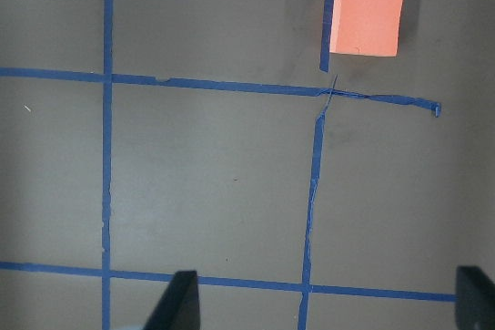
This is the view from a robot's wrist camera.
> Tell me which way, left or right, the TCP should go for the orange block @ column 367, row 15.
Easy: right.
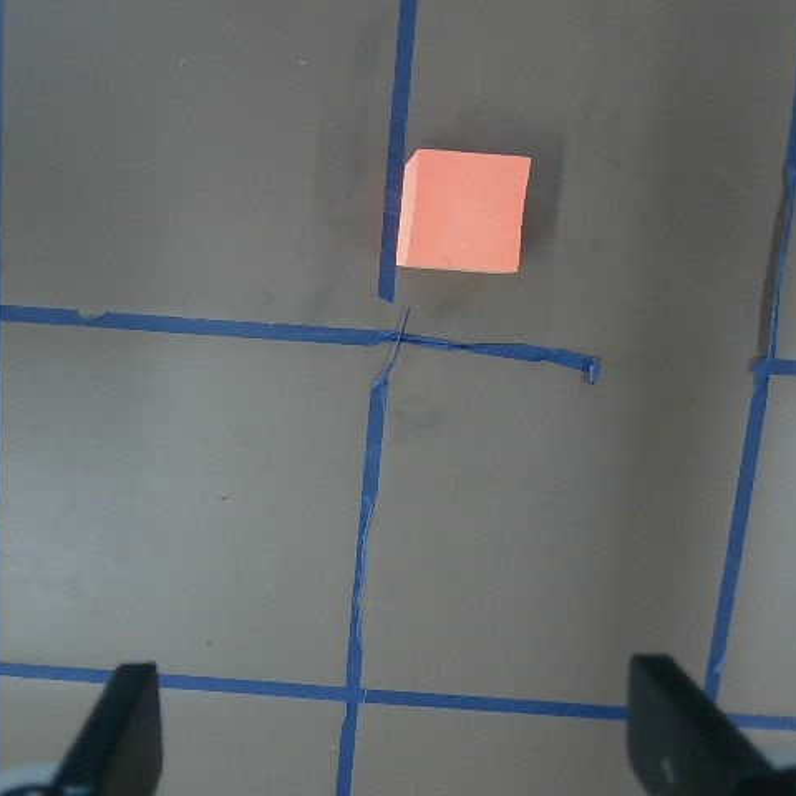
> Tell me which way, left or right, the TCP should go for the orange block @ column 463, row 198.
Easy: right.
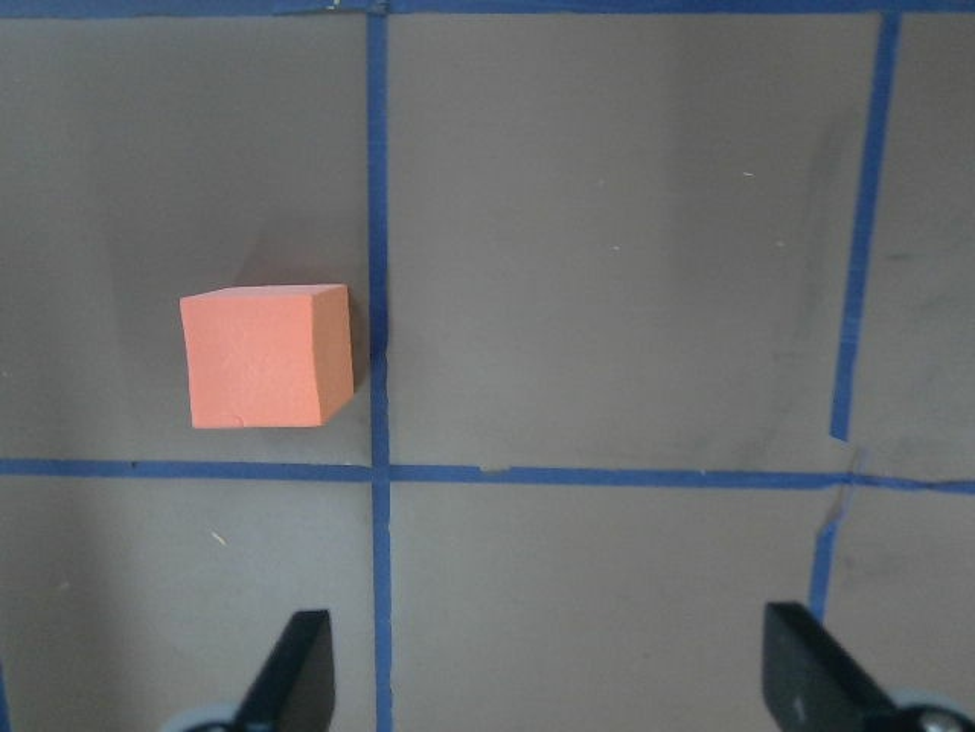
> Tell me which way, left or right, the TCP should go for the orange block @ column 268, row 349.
Easy: left.
